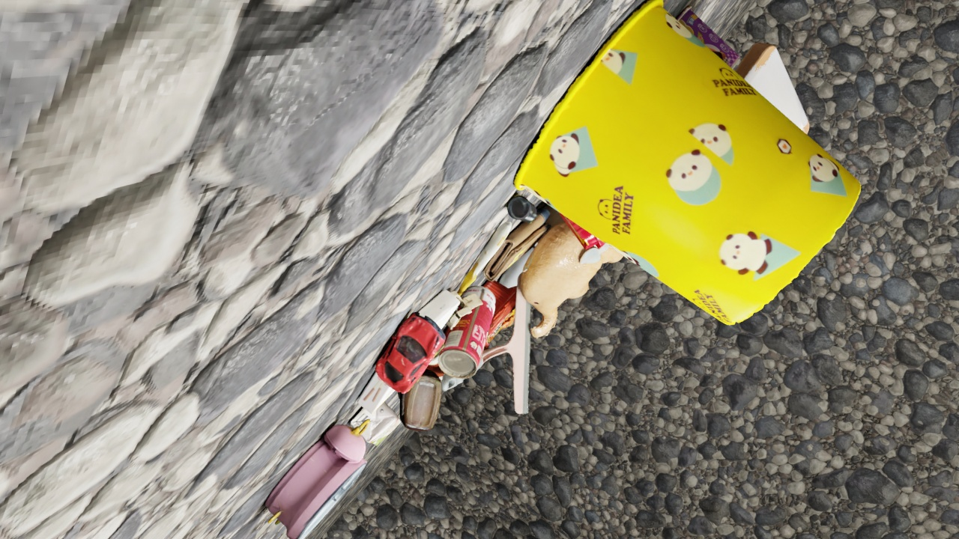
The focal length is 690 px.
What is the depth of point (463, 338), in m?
0.908
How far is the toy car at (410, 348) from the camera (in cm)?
72.1
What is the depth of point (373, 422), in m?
0.932
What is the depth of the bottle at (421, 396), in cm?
93.6
